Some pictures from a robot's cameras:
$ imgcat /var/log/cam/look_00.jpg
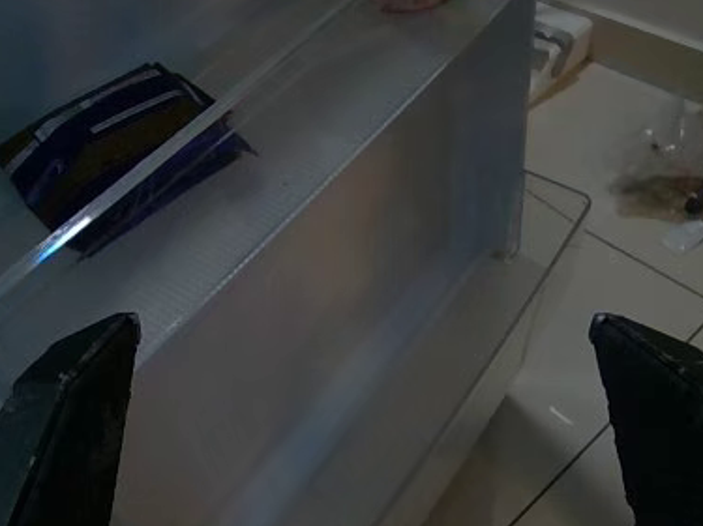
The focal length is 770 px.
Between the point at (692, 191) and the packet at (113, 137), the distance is eighty-nine centimetres.
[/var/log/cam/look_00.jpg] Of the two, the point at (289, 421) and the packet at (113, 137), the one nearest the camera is the packet at (113, 137).
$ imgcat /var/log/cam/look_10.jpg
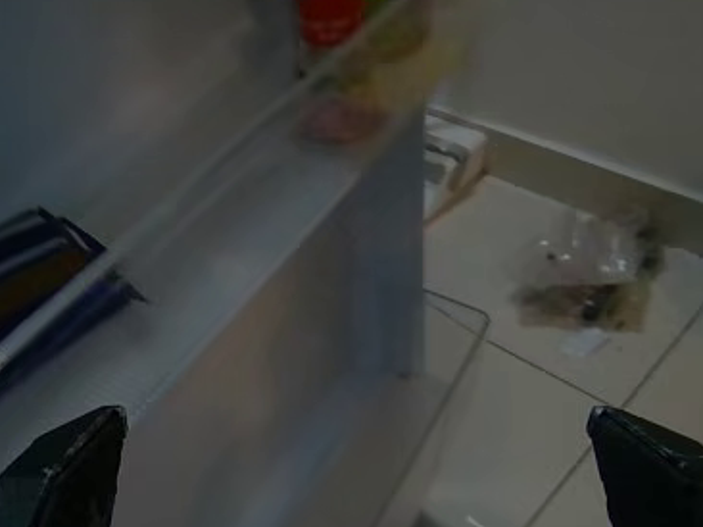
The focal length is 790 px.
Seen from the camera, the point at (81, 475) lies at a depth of nine centimetres.
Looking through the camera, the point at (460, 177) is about one hundred eighteen centimetres away.
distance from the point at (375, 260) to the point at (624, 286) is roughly fifty-six centimetres
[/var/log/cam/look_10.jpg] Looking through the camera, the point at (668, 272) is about one hundred six centimetres away.
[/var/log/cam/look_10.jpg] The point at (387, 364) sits sixty-three centimetres from the camera.
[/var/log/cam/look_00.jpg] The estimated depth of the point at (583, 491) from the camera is eighty-one centimetres.
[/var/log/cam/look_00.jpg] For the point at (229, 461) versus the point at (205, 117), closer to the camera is the point at (205, 117).
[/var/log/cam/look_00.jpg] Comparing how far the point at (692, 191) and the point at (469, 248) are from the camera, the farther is the point at (692, 191).
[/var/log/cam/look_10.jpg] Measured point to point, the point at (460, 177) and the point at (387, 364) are sixty-one centimetres apart.
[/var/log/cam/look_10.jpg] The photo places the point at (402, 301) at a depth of fifty-eight centimetres.
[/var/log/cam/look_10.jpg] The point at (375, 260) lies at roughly fifty-six centimetres from the camera.
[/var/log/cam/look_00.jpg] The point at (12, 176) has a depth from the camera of twenty-two centimetres.
